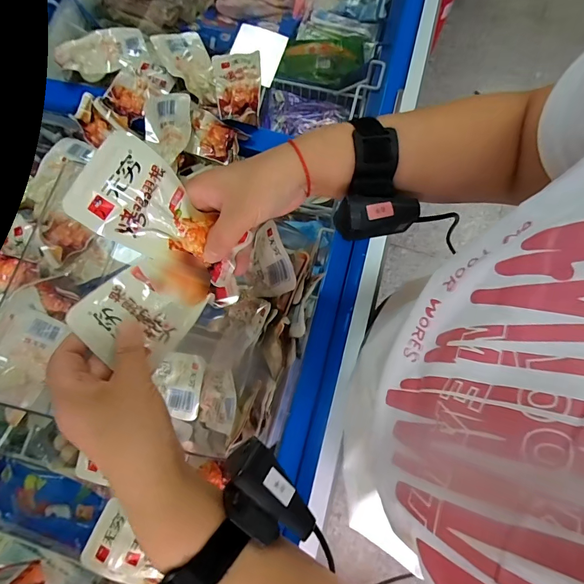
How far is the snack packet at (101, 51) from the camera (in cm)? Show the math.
Endpoints: (60, 68), (143, 35)
True size ≈ 13.7 cm
Apparent size = √((143 - 60)² + (68 - 35)²) = 89 px
Focal length ≈ 370 px
Distance from the camera = focal length × true size / apparent size = 370 × 13.7 / 89 = 57.0 cm
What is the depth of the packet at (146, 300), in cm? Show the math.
Endpoints: (93, 353), (195, 258)
True size ≈ 11.7 cm
Apparent size = √((195 - 93)² + (353 - 258)²) = 139 px
Distance from the camera = focal length × true size / apparent size = 370 × 11.7 / 139 = 31.1 cm
